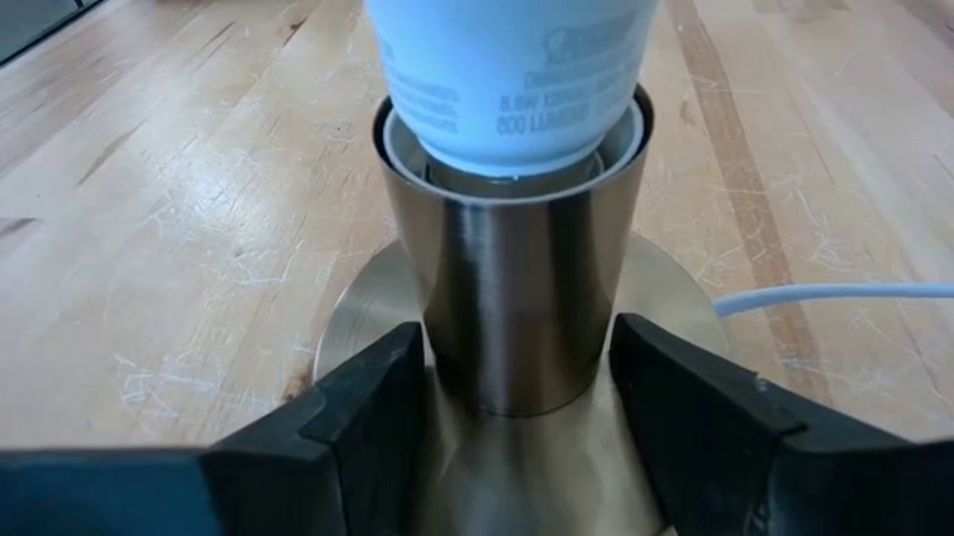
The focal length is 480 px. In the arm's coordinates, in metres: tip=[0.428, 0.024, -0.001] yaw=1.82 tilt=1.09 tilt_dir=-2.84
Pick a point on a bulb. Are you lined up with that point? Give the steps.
Bulb: at (512, 72)
Spot straight below the gripper: (521, 377)
Offset right in the picture ≈ 0.000 m
Offset up in the picture ≈ -0.007 m, after correcting for the viewing angle (in raw pixels, the point is above the landing spot)
Picture right, in the arm's axes = (cos(yaw), sin(yaw)) = (cos(1.82), sin(1.82)) = (-0.247, 0.969)
Picture up, in the arm's axes = (-sin(yaw), cos(yaw)) = (-0.969, -0.247)
Move = offset right · picture right + offset up · picture up = 0.000 · (-0.247, 0.969) + (-0.007) · (-0.969, -0.247) = (0.007, 0.002) m
Goal = tip + move = (0.428, 0.024) + (0.007, 0.002) = (0.435, 0.026) m
Distance to move = √(0.007² + 0.002²) = 0.007 m
Lined up (within 0.02 m)? 0.007 < 0.02, so yes
